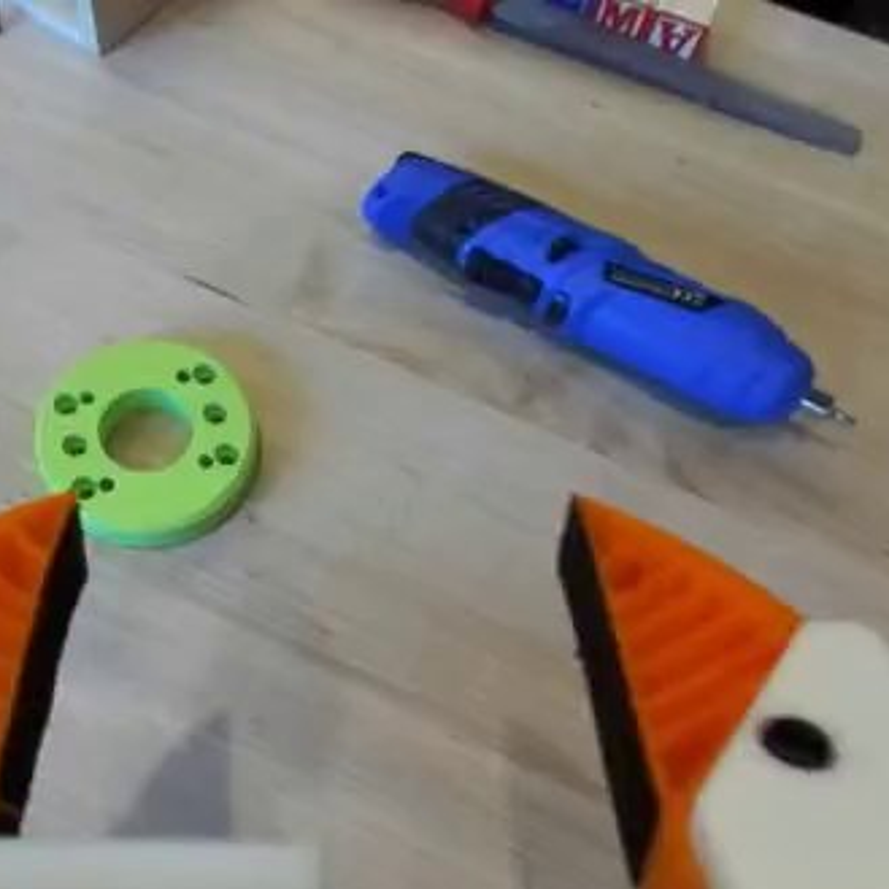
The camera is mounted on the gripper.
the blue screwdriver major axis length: 234mm
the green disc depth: 383mm
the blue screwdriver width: 47mm
